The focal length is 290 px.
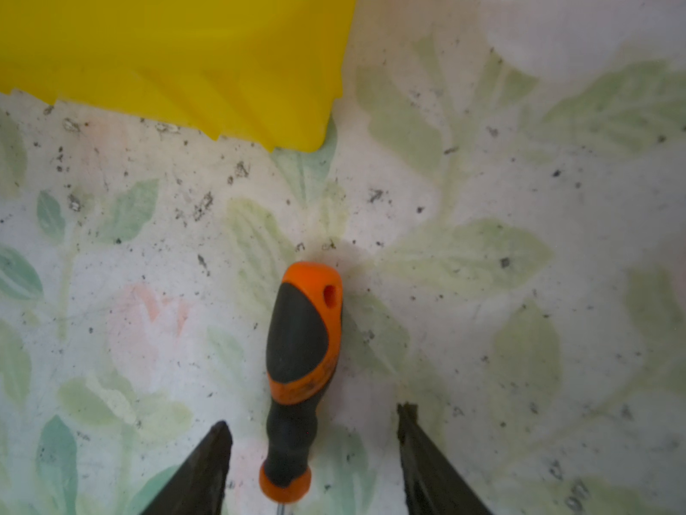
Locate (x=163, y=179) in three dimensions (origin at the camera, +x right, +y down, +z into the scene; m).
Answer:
(-0.078, -0.031, 0.119)

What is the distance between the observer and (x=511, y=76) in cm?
11.3

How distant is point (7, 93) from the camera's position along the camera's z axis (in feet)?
0.398

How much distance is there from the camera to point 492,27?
0.113 meters

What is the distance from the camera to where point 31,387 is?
122mm

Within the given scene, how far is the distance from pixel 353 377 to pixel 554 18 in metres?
0.141

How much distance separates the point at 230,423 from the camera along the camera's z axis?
118mm

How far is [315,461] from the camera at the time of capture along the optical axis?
11.7 centimetres

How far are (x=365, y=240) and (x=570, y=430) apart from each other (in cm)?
9.9

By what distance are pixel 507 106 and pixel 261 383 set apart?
137mm

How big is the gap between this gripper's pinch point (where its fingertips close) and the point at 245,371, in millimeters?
42

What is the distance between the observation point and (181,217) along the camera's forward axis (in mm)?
119

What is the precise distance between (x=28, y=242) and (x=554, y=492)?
244 millimetres

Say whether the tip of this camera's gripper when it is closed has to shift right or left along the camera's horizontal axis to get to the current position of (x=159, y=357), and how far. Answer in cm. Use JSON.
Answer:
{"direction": "left", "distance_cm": 7.1}

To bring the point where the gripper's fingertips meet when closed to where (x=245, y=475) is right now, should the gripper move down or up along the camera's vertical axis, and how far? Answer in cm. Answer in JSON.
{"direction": "down", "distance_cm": 3.4}

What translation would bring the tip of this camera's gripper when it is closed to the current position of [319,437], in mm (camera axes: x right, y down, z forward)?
(0, 16, 25)

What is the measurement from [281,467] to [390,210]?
98 millimetres

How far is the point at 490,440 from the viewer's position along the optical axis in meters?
0.113

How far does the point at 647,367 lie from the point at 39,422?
0.255m

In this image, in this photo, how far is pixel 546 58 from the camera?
0.112m

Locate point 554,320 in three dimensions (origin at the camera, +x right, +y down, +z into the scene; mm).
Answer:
(76, 22, 112)

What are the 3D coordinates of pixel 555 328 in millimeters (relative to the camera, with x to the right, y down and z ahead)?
(76, 24, 112)
